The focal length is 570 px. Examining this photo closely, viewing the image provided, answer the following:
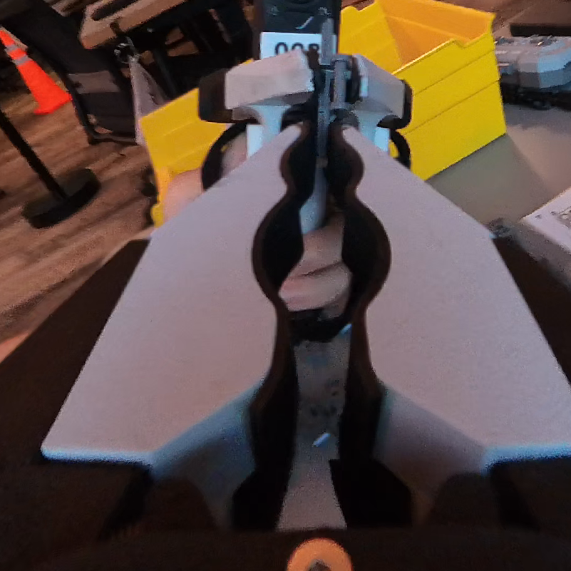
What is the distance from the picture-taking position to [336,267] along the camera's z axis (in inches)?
9.96

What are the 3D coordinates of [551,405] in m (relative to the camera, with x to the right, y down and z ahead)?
(0.032, 0.014, 0.070)

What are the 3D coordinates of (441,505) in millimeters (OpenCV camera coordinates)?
(16, 21, 63)

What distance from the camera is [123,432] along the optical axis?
0.237ft

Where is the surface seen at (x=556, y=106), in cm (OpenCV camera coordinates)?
(22.5, -15.0, 43.8)

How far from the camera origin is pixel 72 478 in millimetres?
69

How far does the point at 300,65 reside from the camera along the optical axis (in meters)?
0.146

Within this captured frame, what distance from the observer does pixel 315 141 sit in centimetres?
13.9

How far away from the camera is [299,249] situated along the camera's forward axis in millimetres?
111

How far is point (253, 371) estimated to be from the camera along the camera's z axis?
0.077 meters

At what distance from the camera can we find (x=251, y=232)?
97 mm

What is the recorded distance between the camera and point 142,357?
80 millimetres
